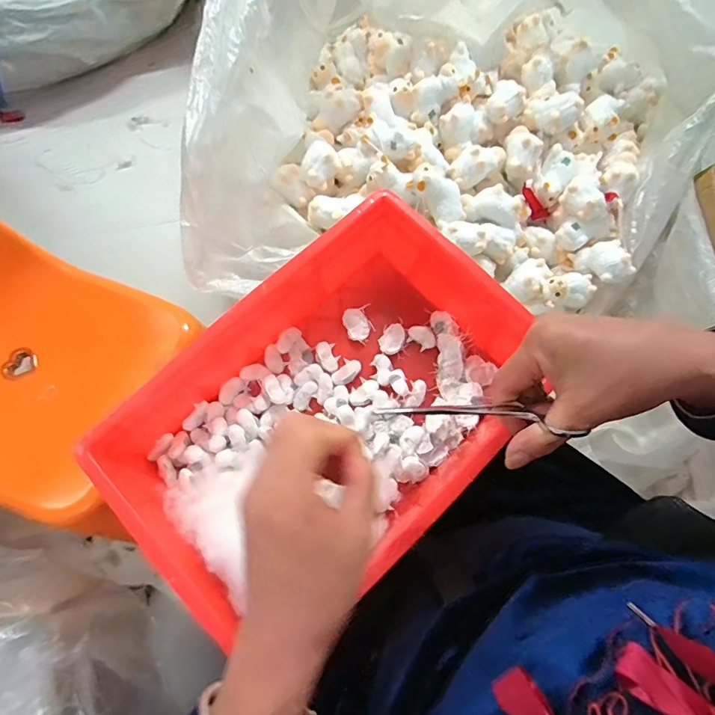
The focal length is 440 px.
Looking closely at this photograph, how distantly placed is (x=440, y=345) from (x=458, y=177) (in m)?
0.57

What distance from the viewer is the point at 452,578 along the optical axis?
382 mm

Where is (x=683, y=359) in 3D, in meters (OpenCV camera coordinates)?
(0.190, 0.001, 0.260)

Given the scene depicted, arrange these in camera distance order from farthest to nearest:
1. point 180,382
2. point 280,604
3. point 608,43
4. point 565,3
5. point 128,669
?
point 608,43 > point 565,3 > point 128,669 > point 180,382 > point 280,604

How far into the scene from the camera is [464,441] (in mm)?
438

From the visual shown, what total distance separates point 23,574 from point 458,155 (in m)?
1.02

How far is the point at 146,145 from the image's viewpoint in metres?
1.17

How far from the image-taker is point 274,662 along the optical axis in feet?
0.74

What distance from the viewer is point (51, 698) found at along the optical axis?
0.49 meters

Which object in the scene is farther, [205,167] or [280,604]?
[205,167]

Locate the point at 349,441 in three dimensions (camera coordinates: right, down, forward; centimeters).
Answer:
(-0.5, 5.0, 26.4)

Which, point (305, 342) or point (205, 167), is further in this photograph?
point (205, 167)

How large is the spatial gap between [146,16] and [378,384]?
4.271 feet

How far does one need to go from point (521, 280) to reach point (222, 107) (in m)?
0.62

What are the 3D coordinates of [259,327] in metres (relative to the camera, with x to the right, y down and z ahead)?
(-0.103, -0.031, 0.468)

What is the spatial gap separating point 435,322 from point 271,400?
0.636ft

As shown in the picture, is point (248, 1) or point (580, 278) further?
point (580, 278)

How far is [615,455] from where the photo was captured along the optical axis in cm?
76.4

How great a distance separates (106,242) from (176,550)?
1.02 meters

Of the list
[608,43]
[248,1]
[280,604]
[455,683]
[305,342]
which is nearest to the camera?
[280,604]

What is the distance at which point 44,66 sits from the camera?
3.696 ft

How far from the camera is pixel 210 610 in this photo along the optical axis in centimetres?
33.6

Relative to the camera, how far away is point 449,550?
16.75 inches
